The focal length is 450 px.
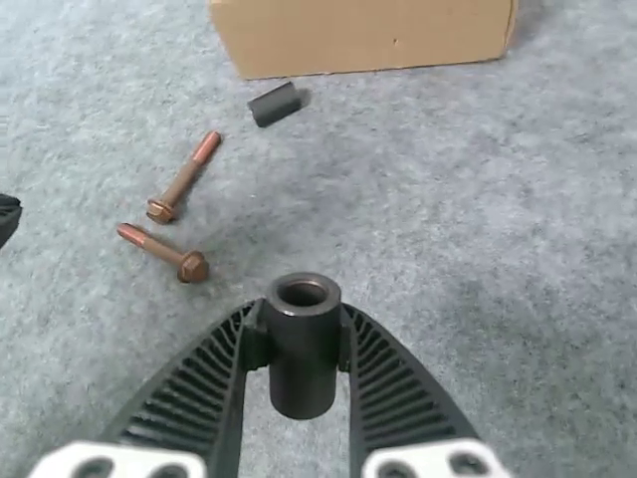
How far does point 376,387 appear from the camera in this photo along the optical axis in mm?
95

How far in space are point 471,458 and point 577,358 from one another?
0.541 ft

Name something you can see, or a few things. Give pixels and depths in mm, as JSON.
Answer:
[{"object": "held sleeve", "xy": [304, 373], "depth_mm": 119}]

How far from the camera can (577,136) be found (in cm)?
26.0

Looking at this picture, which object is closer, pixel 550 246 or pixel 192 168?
pixel 550 246

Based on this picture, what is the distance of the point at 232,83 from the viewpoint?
341mm

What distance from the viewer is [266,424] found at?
226 millimetres

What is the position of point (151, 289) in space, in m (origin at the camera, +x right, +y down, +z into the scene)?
(-0.107, 0.030, 0.274)

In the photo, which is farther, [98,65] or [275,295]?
[98,65]

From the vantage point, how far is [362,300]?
244 millimetres

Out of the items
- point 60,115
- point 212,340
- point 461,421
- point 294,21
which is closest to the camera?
point 461,421

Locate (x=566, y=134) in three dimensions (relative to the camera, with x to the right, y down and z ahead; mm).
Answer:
(139, -61, 262)

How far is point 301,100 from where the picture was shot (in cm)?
31.8

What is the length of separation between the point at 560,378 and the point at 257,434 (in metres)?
0.147

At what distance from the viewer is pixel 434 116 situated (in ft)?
0.944

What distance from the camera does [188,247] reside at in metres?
0.282

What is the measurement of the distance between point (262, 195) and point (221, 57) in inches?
5.55

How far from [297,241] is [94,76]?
0.251m
